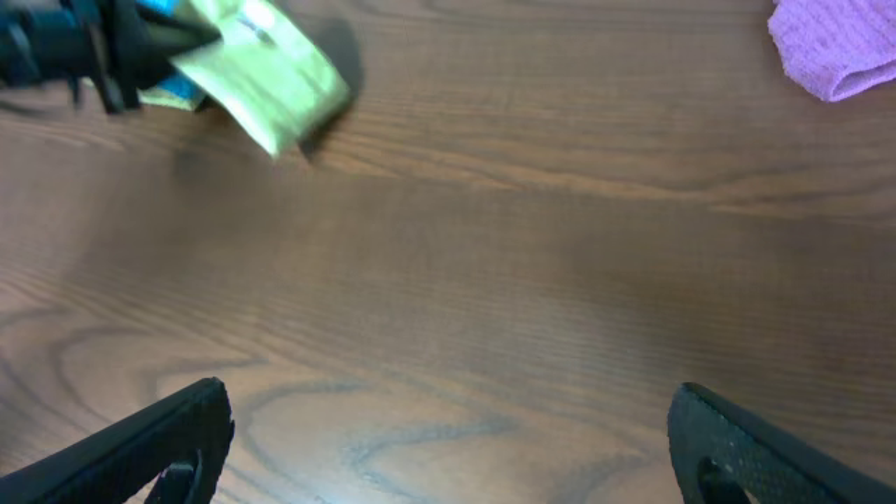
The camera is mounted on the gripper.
**Question:** Straight-line distance, gripper fingertips to the purple cloth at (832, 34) (inches)? Format: JSON
**Answer:** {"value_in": 17.2}

